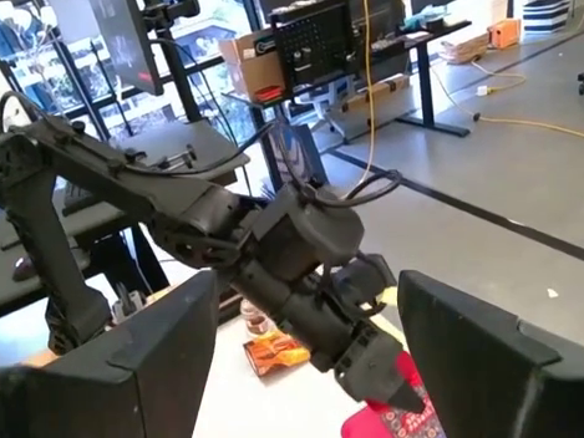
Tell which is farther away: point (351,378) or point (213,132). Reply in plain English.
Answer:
Of point (351,378) and point (213,132), the one with the larger depth is point (213,132).
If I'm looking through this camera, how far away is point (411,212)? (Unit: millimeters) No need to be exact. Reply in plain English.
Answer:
Relative to the camera, point (411,212) sits at a depth of 2430 mm.
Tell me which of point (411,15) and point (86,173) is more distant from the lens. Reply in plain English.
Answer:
Between point (86,173) and point (411,15), the one that lies farther from the camera is point (411,15).
